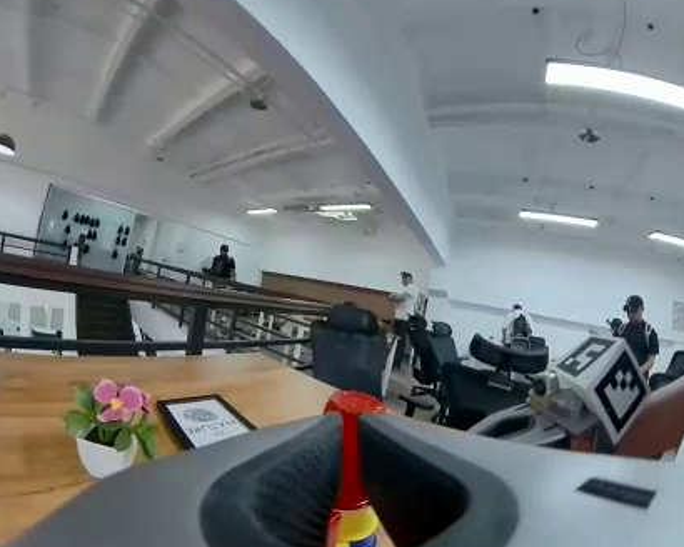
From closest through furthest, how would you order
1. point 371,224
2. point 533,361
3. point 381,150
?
point 533,361 < point 381,150 < point 371,224

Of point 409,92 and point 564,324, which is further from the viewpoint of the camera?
point 564,324

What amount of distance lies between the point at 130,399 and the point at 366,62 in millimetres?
2261

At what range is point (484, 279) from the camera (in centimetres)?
435.0

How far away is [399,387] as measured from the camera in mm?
3119

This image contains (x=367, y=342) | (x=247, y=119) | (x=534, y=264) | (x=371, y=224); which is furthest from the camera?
(x=371, y=224)

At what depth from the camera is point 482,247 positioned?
14.609 ft

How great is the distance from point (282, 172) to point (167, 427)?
5.088 metres

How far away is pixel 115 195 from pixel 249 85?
3699mm

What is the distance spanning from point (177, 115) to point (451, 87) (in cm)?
411.5

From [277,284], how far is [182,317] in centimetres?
289.2

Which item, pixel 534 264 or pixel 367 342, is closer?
pixel 367 342

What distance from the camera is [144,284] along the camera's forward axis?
70.2 centimetres

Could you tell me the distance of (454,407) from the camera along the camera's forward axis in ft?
3.613

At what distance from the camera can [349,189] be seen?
4.794 meters

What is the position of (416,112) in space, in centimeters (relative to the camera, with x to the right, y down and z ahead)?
(81.0, -179.0, 250.1)

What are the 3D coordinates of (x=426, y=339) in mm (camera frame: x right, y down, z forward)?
(854, 660, 2415)

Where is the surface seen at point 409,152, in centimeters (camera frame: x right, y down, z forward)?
(68.0, -123.7, 240.8)

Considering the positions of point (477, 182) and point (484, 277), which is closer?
point (477, 182)

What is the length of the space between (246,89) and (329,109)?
2.158 metres

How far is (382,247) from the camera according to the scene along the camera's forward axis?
5281 mm

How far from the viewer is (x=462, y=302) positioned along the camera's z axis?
14.632ft

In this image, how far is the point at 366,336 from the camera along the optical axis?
1532 mm
